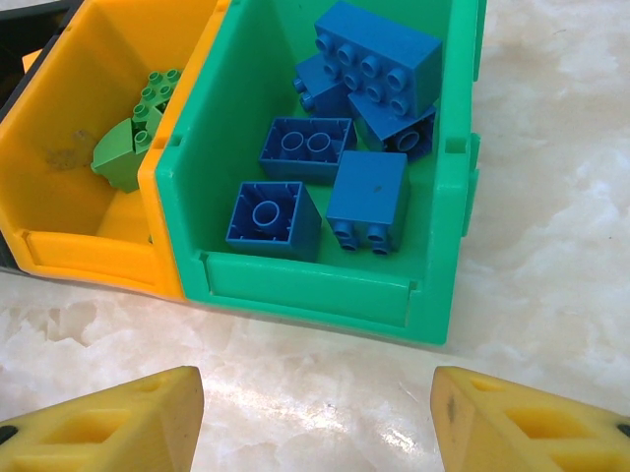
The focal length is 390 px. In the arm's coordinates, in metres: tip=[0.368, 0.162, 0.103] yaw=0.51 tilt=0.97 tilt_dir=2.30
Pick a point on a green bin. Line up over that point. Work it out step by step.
Green bin: pixel (305, 285)
Where the gripper would land: (379, 412)
Gap right in the image ≈ -0.019 m
Gap up in the image ≈ 0.046 m
Image right, in the arm's axes = (cos(yaw), sin(yaw)) = (cos(0.51), sin(0.51)) = (0.873, 0.488)
Image up, in the arm's axes = (-sin(yaw), cos(yaw)) = (-0.488, 0.873)
Move = gap right * image right + gap up * image up = -0.019 * (0.873, 0.488) + 0.046 * (-0.488, 0.873) = (-0.039, 0.031) m
New position = tip + move = (0.368, 0.162) + (-0.039, 0.031) = (0.329, 0.193) m
Distance to move = sqrt((-0.039)^2 + 0.031^2) = 0.050 m
Lined up before the move (within 0.02 m)? 0.050 >= 0.02, so no
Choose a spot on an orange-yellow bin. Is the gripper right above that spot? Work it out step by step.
Orange-yellow bin: pixel (89, 251)
Where the gripper would land: (379, 412)
Gap right in the image ≈ -0.136 m
Gap up in the image ≈ 0.077 m
Image right, in the arm's axes = (cos(yaw), sin(yaw)) = (cos(0.51), sin(0.51)) = (0.873, 0.488)
Image up, in the arm's axes = (-sin(yaw), cos(yaw)) = (-0.488, 0.873)
Move = gap right * image right + gap up * image up = -0.136 * (0.873, 0.488) + 0.077 * (-0.488, 0.873) = (-0.156, 0.001) m
New position = tip + move = (0.368, 0.162) + (-0.156, 0.001) = (0.212, 0.163) m
Distance to move = sqrt((-0.156)^2 + 0.001^2) = 0.156 m
Lined up (within 0.02 m)? 0.156 >= 0.02, so no
